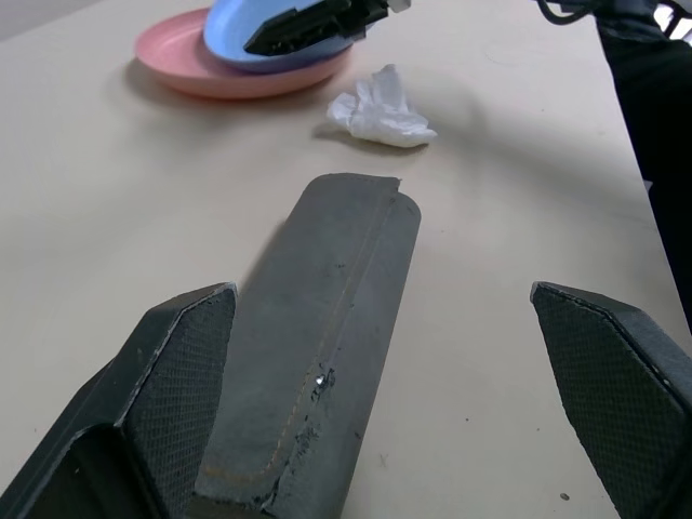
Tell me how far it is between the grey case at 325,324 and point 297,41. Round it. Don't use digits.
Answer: Twenty-six centimetres.
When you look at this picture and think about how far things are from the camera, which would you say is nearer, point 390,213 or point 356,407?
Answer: Point 356,407.
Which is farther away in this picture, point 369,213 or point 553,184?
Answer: Point 553,184.
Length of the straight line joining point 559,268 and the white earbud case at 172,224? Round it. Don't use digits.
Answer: No white earbud case in this image.
